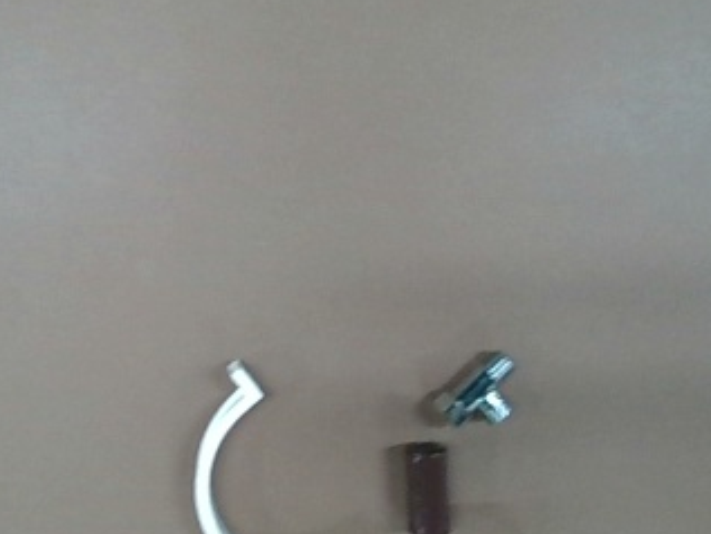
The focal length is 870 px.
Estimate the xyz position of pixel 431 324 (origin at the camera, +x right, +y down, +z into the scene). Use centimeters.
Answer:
(5.2, 4.0, 61.5)

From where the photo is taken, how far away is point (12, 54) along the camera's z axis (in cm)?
55.4

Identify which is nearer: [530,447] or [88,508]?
[88,508]

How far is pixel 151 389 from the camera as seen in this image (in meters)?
0.587

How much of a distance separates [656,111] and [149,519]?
0.454 m

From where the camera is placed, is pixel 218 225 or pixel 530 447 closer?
pixel 218 225

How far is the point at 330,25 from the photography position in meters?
0.586

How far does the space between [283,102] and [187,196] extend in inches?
3.58

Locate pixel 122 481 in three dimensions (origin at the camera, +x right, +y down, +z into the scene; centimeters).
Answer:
(-16.2, 14.9, 58.9)

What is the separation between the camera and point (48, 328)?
57.3 cm

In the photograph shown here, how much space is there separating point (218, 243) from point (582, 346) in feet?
0.875

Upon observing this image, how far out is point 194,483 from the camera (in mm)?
583

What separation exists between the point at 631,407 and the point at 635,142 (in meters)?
0.188

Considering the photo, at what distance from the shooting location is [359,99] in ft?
1.946

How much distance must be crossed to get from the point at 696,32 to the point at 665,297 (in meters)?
0.185

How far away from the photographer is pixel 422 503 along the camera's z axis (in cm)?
60.4

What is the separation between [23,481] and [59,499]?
1.09 inches

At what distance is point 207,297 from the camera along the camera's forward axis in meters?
0.588

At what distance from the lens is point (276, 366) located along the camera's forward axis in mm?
600

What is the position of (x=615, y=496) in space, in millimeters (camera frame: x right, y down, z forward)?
(186, 166, 647)
